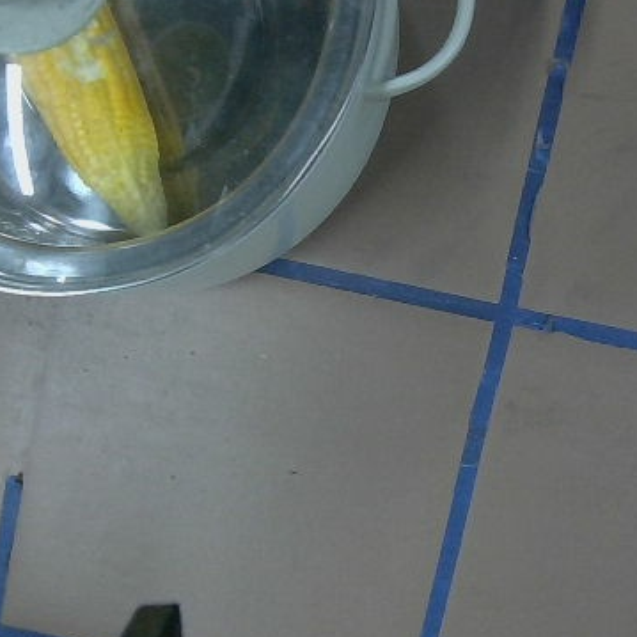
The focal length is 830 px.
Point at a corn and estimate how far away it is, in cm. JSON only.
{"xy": [82, 84], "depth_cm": 34.7}
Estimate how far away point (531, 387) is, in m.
0.44
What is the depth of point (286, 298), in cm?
44.3
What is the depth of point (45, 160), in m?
0.37
